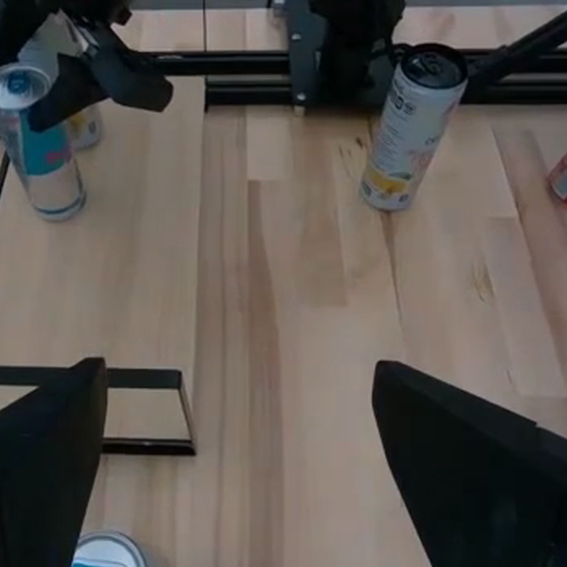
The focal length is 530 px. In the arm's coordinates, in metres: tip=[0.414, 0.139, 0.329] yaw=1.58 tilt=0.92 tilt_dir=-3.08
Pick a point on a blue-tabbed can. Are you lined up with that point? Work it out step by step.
Blue-tabbed can: pixel (17, 86)
Spot straight below the gripper: (256, 565)
Offset right in the image ~ -0.163 m
Offset up in the image ~ 0.305 m
Image right, in the arm's axes = (cos(yaw), sin(yaw)) = (cos(1.58), sin(1.58)) = (-0.009, 1.000)
Image up, in the arm's axes = (-sin(yaw), cos(yaw)) = (-1.000, -0.009)
Move = offset right * image right + offset up * image up = -0.163 * (-0.009, 1.000) + 0.305 * (-1.000, -0.009) = (-0.304, -0.166) m
Goal = tip + move = (0.414, 0.139) + (-0.304, -0.166) = (0.110, -0.027) m
Length of the move = sqrt((-0.304)**2 + (-0.166)**2) = 0.346 m
Lined up (within 0.02 m)? 0.346 >= 0.02, so no
